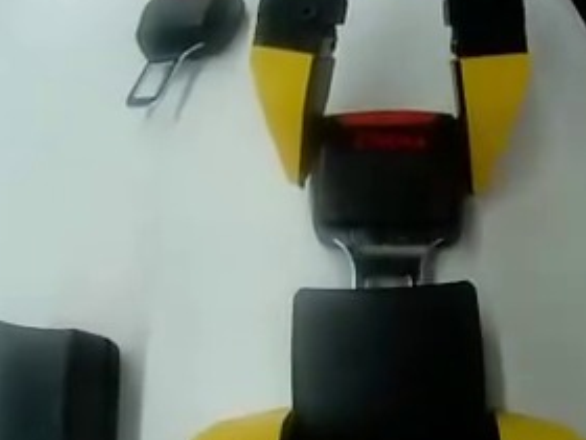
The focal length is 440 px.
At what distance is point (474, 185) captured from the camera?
0.14 m

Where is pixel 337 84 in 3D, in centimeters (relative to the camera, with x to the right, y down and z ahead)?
(1.9, -5.9, 18.7)

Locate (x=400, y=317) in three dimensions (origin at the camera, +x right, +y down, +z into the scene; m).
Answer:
(0.026, 0.024, 0.104)

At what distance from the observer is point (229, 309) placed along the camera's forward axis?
0.15m

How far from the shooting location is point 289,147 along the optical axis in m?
0.15

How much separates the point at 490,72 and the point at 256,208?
3.73 inches

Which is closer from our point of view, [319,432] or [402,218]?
[319,432]

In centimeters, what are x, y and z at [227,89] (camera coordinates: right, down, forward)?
(-3.2, -6.0, 20.0)

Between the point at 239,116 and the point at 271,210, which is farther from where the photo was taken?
the point at 239,116

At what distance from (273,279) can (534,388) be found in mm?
92

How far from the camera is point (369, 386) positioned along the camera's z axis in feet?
0.32

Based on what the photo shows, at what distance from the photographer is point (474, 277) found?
135 millimetres

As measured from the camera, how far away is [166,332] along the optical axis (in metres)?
0.15

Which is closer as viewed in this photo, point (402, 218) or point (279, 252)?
point (402, 218)

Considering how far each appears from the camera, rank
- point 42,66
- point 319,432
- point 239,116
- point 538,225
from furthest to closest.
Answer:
point 42,66, point 239,116, point 538,225, point 319,432

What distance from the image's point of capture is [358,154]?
5.56 inches

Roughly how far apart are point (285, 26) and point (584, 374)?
0.15 m

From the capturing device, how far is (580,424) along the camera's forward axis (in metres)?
0.10

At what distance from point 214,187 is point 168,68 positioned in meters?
0.09

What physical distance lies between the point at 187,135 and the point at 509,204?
0.14 meters

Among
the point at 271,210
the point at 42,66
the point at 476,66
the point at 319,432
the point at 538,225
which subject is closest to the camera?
the point at 319,432

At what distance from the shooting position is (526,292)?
0.13 meters

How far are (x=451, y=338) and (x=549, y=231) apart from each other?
0.223 ft
